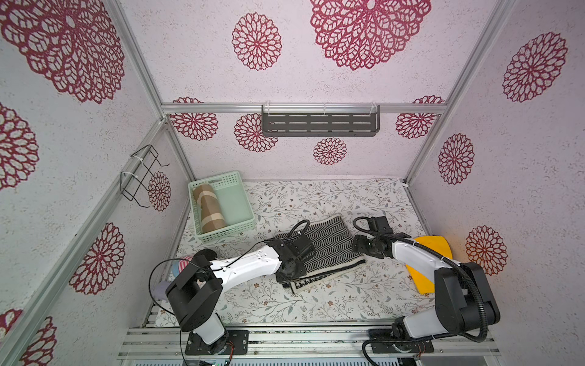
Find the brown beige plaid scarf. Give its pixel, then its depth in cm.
(212, 217), 100.3 cm
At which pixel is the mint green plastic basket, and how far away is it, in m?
(220, 206), 1.160 m
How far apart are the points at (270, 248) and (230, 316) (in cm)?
39.0
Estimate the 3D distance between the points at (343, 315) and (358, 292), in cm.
10.5
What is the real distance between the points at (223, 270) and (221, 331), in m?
0.269
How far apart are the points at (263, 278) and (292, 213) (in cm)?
34.2
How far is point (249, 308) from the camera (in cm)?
82.7
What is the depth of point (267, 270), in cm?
56.8
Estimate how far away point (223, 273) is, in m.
0.472
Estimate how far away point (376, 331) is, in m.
0.768
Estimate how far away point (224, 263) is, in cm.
49.2
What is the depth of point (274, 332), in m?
0.786
